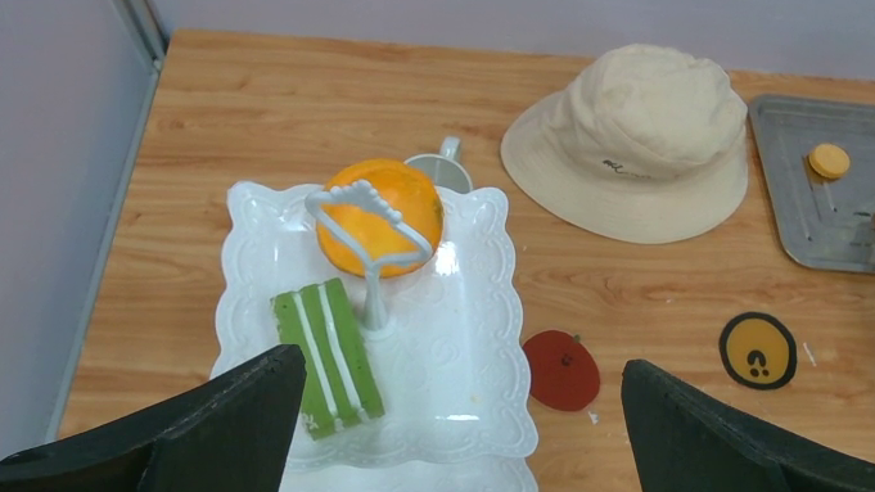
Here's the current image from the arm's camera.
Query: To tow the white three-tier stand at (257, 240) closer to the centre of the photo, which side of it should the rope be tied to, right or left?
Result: right
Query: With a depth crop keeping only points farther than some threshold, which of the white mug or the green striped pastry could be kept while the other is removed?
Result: the white mug
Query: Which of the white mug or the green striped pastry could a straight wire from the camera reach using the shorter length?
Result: the green striped pastry
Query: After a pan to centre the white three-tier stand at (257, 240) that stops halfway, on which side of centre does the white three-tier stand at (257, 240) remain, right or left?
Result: left
